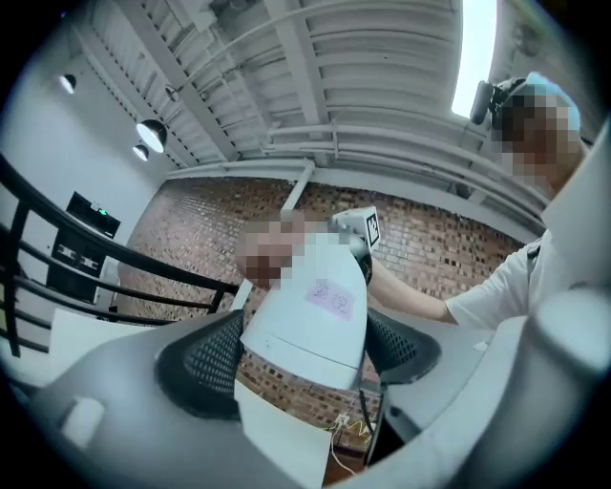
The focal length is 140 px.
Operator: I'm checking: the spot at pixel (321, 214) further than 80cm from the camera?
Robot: Yes
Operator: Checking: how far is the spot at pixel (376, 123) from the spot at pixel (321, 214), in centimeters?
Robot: 119.7cm
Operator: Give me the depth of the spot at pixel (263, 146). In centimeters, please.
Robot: 163.8cm
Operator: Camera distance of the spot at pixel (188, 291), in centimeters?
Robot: 143.4cm
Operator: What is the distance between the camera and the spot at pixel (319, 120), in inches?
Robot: 46.4in
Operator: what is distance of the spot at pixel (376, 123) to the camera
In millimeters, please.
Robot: 1207mm
